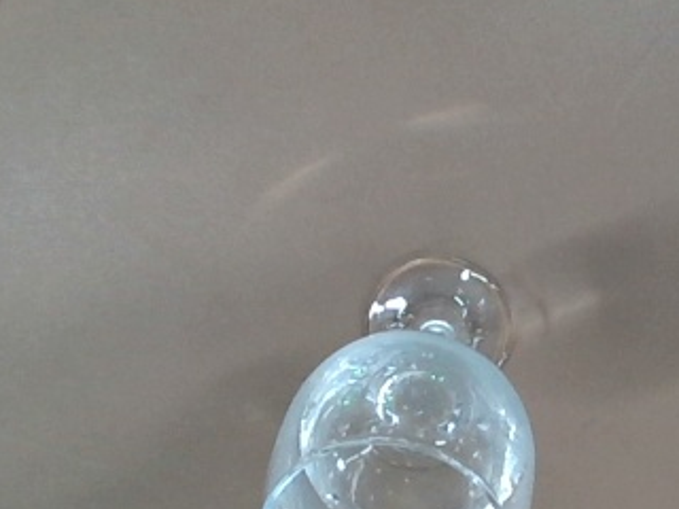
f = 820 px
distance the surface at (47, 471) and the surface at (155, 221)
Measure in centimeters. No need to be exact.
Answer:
15 cm
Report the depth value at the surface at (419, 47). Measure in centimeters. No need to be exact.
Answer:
37 cm
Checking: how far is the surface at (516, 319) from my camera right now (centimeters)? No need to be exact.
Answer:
38 cm
